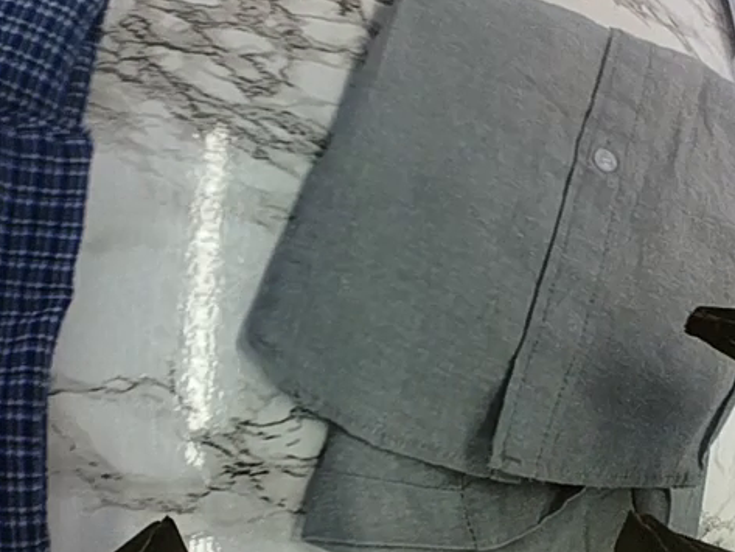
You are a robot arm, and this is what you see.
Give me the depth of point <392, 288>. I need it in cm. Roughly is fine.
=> 19 cm
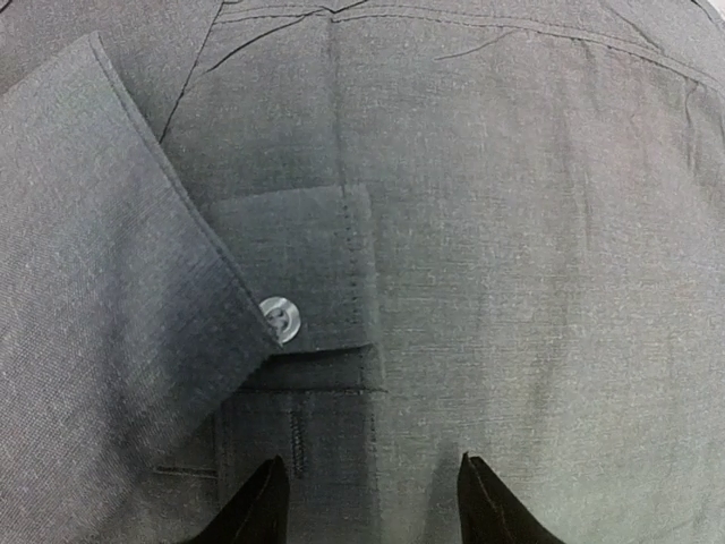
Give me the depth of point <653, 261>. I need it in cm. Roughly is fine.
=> 12 cm
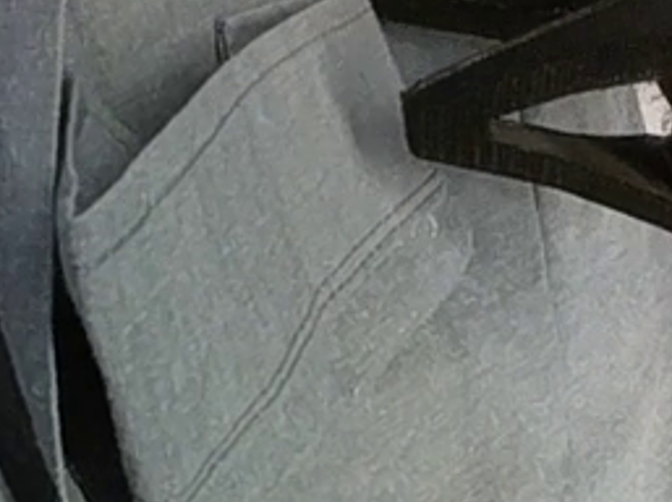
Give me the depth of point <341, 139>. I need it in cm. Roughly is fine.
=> 18 cm
